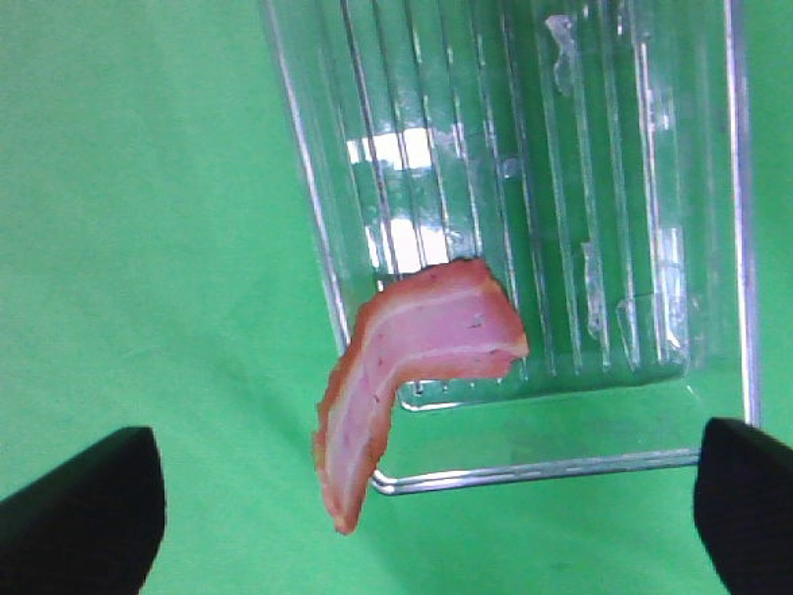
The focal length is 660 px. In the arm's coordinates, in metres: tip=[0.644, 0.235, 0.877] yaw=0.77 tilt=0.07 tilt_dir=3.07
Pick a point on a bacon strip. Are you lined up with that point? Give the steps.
Bacon strip: pixel (445, 323)
Going straight down, the gripper lands at: (440, 265)
Error right in the image ≈ 0.002 m
Error up in the image ≈ -0.023 m
Image right, in the arm's axes = (cos(yaw), sin(yaw)) = (cos(0.77), sin(0.77)) = (0.718, 0.696)
Image up, in the arm's axes = (-sin(yaw), cos(yaw)) = (-0.696, 0.718)
Move = error right * image right + error up * image up = 0.002 * (0.718, 0.696) + (-0.023) * (-0.696, 0.718) = (0.017, -0.015) m
New position = tip + move = (0.644, 0.235) + (0.017, -0.015) = (0.661, 0.220) m
Distance to move = sqrt(0.017^2 + (-0.015)^2) = 0.023 m
Lined up (within 0.02 m)? 0.023 >= 0.02, so no
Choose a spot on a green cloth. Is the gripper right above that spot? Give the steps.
Green cloth: pixel (163, 306)
Going straight down, the gripper lands at: (440, 265)
Error right in the image ≈ -0.111 m
Error up in the image ≈ -0.022 m
Image right, in the arm's axes = (cos(yaw), sin(yaw)) = (cos(0.77), sin(0.77)) = (0.718, 0.696)
Image up, in the arm's axes = (-sin(yaw), cos(yaw)) = (-0.696, 0.718)
Move = error right * image right + error up * image up = -0.111 * (0.718, 0.696) + (-0.022) * (-0.696, 0.718) = (-0.064, -0.093) m
New position = tip + move = (0.644, 0.235) + (-0.064, -0.093) = (0.580, 0.142) m
Distance to move = sqrt((-0.064)^2 + (-0.093)^2) = 0.113 m
Lined up (within 0.02 m)? 0.113 >= 0.02, so no
